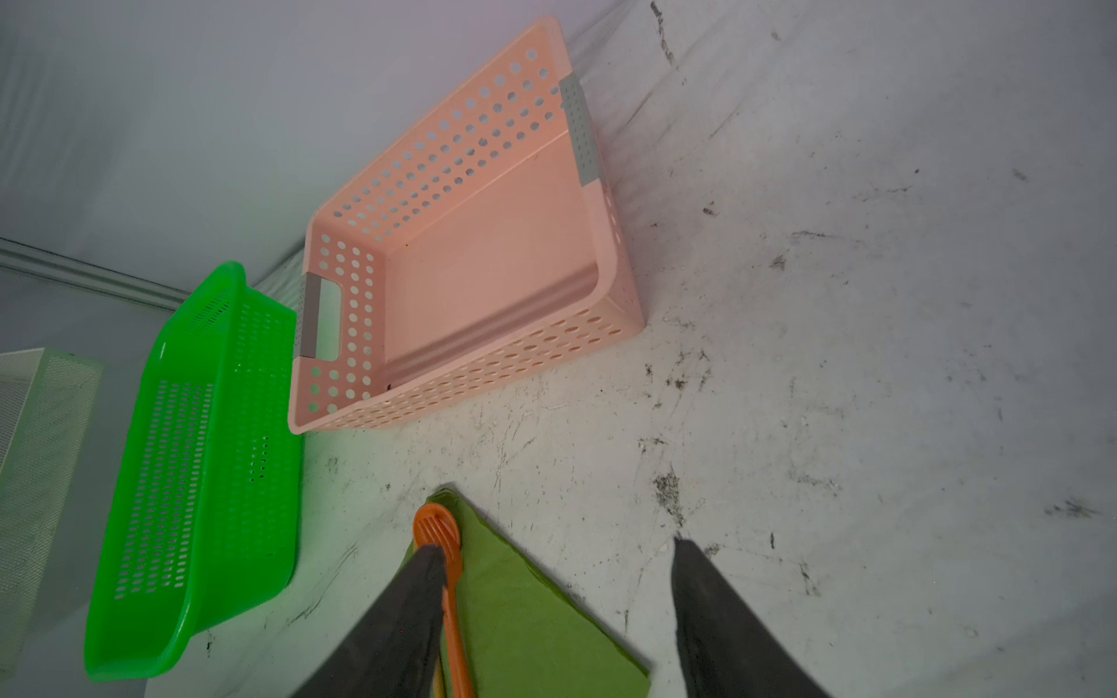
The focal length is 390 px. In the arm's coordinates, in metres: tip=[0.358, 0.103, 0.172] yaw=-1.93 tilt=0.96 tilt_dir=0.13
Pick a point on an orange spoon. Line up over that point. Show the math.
Orange spoon: pixel (436, 527)
Going straight down, the gripper lands at: (706, 519)
Gap right in the image ≈ -0.195 m
Gap up in the image ≈ -0.010 m
Image right, in the arm's axes = (cos(yaw), sin(yaw)) = (cos(-1.93), sin(-1.93)) = (-0.352, -0.936)
Image up, in the arm's axes = (-sin(yaw), cos(yaw)) = (0.936, -0.352)
Move = gap right × image right + gap up × image up = -0.195 × (-0.352, -0.936) + (-0.010) × (0.936, -0.352) = (0.059, 0.186) m
New position = tip + move = (0.358, 0.103) + (0.059, 0.186) = (0.417, 0.289) m
Length of the move = √(0.059² + 0.186²) = 0.195 m
Already lined up (within 0.02 m)? 0.195 ≥ 0.02, so no
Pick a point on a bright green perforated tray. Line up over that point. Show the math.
Bright green perforated tray: pixel (203, 519)
Going straight down, the gripper lands at: (706, 519)
Gap right in the image ≈ -0.380 m
Gap up in the image ≈ -0.007 m
Image right, in the arm's axes = (cos(yaw), sin(yaw)) = (cos(-1.93), sin(-1.93)) = (-0.352, -0.936)
Image up, in the arm's axes = (-sin(yaw), cos(yaw)) = (0.936, -0.352)
Move = gap right × image right + gap up × image up = -0.380 × (-0.352, -0.936) + (-0.007) × (0.936, -0.352) = (0.127, 0.358) m
New position = tip + move = (0.358, 0.103) + (0.127, 0.358) = (0.485, 0.461) m
Length of the move = √(0.127² + 0.358²) = 0.380 m
Already lined up (within 0.02 m)? 0.380 ≥ 0.02, so no
